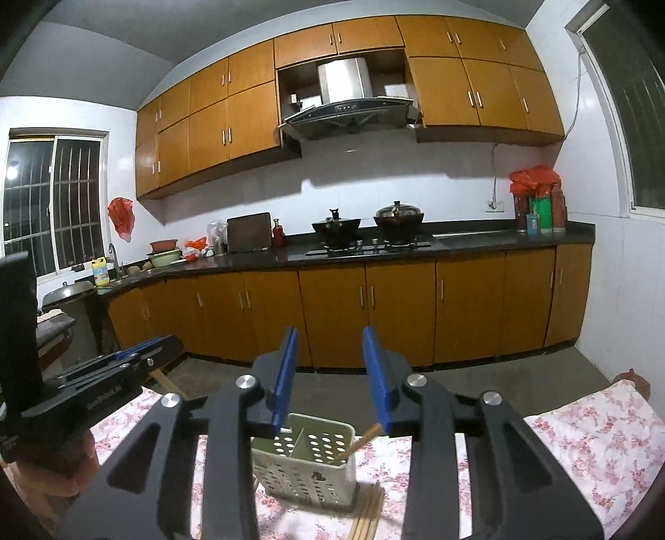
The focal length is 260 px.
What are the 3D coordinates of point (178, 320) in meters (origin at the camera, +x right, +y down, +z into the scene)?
(-1.222, 0.398, 1.759)

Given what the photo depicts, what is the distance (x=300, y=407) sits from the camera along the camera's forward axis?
1269mm

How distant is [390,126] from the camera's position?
160.8 centimetres

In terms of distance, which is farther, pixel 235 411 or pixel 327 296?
pixel 327 296

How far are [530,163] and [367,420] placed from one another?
2152mm

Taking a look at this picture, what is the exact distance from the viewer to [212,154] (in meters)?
1.606

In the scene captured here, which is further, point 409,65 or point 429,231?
point 429,231

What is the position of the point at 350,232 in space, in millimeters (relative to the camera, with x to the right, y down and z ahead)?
(118, -234, 1548)

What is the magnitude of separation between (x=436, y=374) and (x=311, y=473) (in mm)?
1411

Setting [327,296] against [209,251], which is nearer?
[327,296]

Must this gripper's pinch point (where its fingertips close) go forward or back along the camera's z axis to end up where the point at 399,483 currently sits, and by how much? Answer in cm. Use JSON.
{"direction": "forward", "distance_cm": 13.1}

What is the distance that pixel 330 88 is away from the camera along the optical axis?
138.9 centimetres

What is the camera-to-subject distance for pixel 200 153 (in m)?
1.626

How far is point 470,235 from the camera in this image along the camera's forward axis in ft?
4.978

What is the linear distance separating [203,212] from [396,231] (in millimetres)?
1743

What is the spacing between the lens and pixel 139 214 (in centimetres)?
193.9

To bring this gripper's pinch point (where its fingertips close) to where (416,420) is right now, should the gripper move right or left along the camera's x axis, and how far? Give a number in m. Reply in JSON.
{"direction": "right", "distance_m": 0.025}

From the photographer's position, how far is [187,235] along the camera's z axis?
223.1 centimetres

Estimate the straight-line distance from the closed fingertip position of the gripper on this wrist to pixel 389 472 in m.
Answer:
0.316

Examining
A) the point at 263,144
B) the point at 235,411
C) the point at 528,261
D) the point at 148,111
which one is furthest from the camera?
the point at 148,111

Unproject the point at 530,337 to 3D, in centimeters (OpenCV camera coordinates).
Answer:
(125.2, 42.0, 120.3)

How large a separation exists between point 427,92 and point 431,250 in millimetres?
1006

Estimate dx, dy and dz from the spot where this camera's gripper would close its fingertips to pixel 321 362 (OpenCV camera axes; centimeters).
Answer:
(-5.7, 54.5, 142.2)

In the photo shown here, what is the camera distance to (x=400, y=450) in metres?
0.323

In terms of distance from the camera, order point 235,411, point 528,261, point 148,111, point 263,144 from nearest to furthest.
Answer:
1. point 235,411
2. point 528,261
3. point 263,144
4. point 148,111

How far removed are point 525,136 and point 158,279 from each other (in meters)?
2.921

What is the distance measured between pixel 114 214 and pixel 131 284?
2.677 feet
